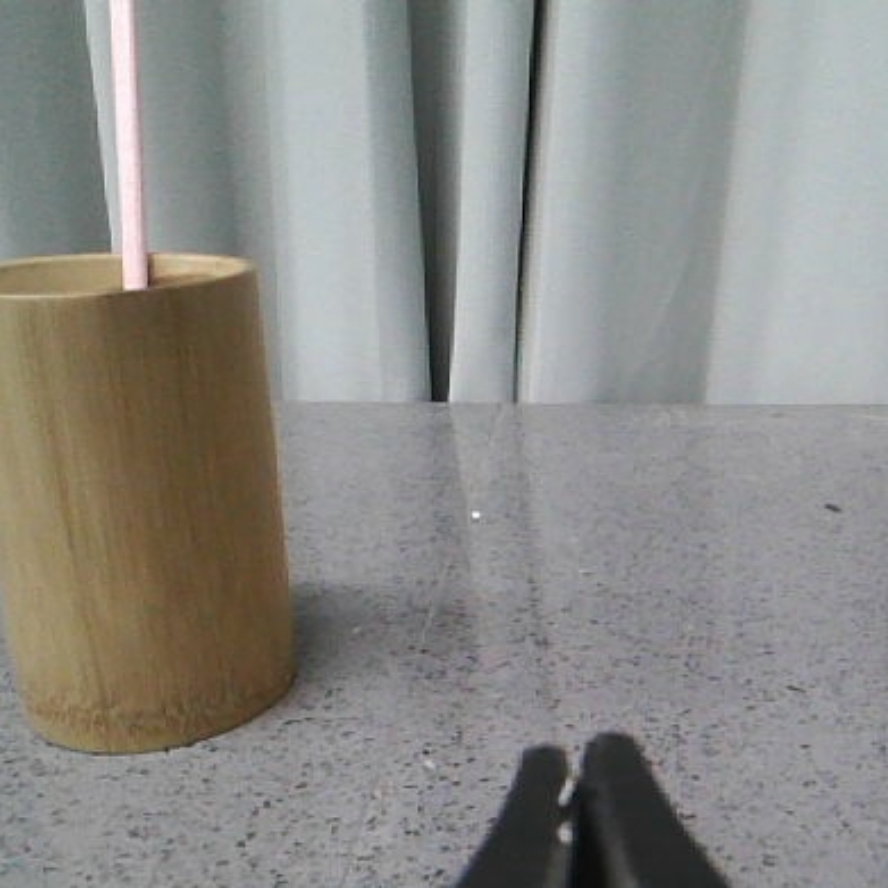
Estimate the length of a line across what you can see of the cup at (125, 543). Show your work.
Physical size ≈ 14.8 cm
Endpoints: (93, 256), (149, 748)
Apparent size = sqrt((149 - 93)^2 + (748 - 256)^2) = 495 px
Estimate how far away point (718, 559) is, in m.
0.452
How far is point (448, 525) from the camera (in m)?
0.489
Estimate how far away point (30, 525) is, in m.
0.291
